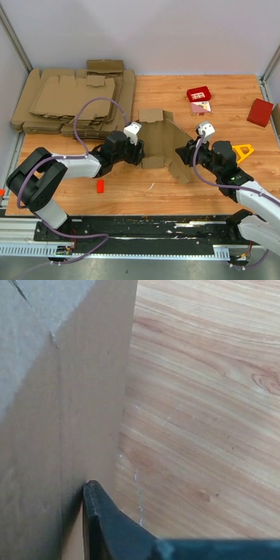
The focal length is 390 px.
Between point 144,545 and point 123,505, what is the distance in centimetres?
18.8

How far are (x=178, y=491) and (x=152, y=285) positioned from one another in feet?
0.606

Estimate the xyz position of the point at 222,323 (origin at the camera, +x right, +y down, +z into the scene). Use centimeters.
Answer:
(6.3, -7.6, 32.4)

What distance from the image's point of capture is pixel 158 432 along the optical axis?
289mm

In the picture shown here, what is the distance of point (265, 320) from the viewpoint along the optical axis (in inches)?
12.66

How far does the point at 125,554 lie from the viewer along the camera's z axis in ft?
0.251

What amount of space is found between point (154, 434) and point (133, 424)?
1.7 cm

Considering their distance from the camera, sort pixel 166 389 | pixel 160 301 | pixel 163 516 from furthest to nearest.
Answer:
1. pixel 160 301
2. pixel 166 389
3. pixel 163 516

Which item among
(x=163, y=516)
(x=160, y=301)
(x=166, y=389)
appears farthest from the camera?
(x=160, y=301)

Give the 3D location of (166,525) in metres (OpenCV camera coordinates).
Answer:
(0.017, 0.070, 0.260)

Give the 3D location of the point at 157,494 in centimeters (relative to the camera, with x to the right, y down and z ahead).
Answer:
(1.1, 5.1, 27.0)

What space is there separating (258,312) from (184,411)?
0.102 meters

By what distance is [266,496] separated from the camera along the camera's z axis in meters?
0.264

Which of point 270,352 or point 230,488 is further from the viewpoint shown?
point 270,352

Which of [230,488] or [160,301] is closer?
[230,488]

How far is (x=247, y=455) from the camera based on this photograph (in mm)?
277

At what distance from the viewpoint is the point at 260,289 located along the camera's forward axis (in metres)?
0.335

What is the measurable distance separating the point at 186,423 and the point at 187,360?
5.4 cm

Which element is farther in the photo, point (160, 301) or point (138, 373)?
point (160, 301)

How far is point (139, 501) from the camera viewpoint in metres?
0.269

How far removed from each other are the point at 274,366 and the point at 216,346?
44 mm

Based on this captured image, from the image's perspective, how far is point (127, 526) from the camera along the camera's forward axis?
0.314ft

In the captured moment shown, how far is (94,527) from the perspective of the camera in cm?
9.4
